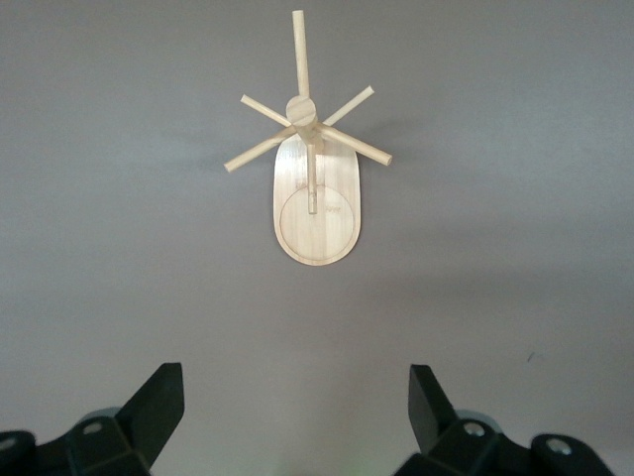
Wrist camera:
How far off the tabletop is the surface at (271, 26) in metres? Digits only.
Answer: 0.000
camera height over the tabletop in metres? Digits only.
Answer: 0.619
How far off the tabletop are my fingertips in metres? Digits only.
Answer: 0.466
